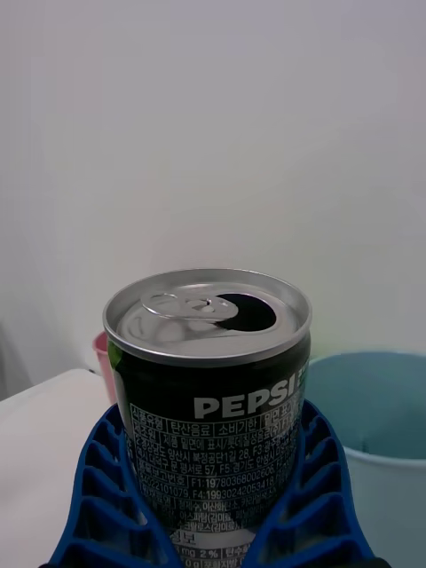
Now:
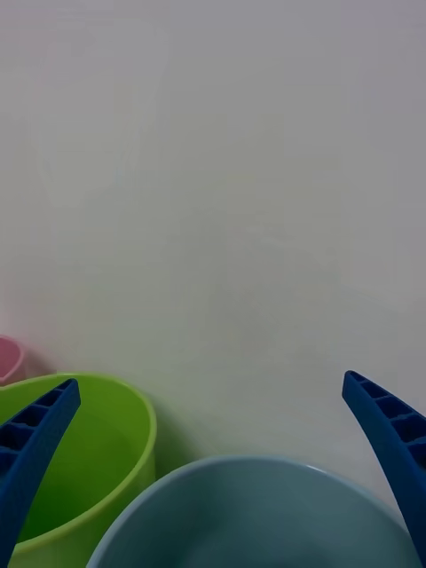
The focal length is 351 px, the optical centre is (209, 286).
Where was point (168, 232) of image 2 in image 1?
[299, 224]
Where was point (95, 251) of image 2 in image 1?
[248, 244]
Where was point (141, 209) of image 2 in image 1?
[280, 212]
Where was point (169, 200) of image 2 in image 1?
[299, 204]
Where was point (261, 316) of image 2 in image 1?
[367, 267]
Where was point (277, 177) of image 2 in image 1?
[369, 179]
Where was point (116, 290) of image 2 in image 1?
[264, 268]
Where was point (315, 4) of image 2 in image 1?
[381, 82]
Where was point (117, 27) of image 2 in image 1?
[259, 109]
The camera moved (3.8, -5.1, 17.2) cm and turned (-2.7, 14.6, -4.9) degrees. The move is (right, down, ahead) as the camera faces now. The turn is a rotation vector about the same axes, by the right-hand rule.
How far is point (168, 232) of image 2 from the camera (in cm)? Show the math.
Same point in image 1: (299, 224)
Lens distortion: small
Corrected for the turn = (299, 224) rotated by (2.7, -14.6, 4.9) degrees = (214, 213)
Disparity in x = 214 - 168 = 46 px
Pixels from centre = 214 - 209 = 5 px
Depth = (focal length * move right - pixels from centre * move ahead) / disparity = (351 * 3.8 - 5 * 17.2) / 46 = (1333.8 - 86) / 46 = 1247.8 / 46 = 27.1 cm
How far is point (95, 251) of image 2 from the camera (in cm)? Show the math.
Same point in image 1: (248, 244)
Lens distortion: small
Corrected for the turn = (248, 244) rotated by (2.7, -14.6, 4.9) degrees = (162, 227)
Disparity in x = 162 - 95 = 67 px
Pixels from centre = 162 - 209 = -47 px
Depth = (focal length * move right - pixels from centre * move ahead) / disparity = (351 * 3.8 - (-47) * 17.2) / 67 = (1333.8 - (-808.4)) / 67 = 2142.2 / 67 = 32.0 cm
